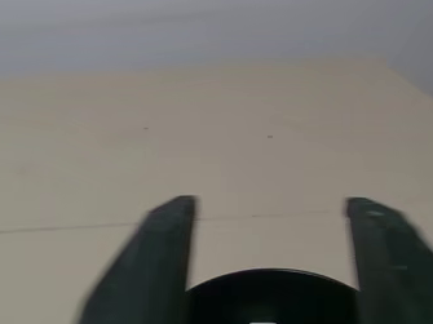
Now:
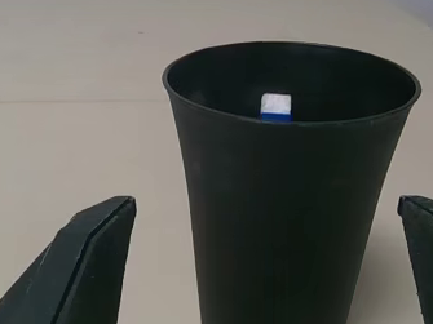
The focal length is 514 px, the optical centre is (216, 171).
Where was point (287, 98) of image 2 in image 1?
out of view
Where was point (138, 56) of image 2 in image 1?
[142, 159]
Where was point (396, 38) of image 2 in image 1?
[400, 118]
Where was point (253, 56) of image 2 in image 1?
[241, 281]
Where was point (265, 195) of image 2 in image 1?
out of view
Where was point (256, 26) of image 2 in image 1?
[259, 111]
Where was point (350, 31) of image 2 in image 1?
[354, 112]
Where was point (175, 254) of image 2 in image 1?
out of view
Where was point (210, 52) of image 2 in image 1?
[195, 291]
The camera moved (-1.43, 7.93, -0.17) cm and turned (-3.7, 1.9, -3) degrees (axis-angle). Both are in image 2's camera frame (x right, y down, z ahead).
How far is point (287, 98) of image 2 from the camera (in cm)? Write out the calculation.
In image 1: out of view, so can't triangulate
Depth ≈ 21.0 cm
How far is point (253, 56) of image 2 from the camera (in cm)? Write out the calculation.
In image 1: (241, 281)
Lens distortion: small
Without the rotation = (241, 281) rotated by (3.7, -1.9, 3) degrees = (219, 247)
Parallax in y = 247 - 56 = 191 px
Pixels from centre = 247 - 171 = 76 px
Depth = (focal length × move down - pixels from centre × move ahead) / parallax = (514 × 7.93 - 76 × (-0.17)) / 191 = (4076.02 - (-12.92)) / 191 = 4088.94 / 191 = 21.4 cm
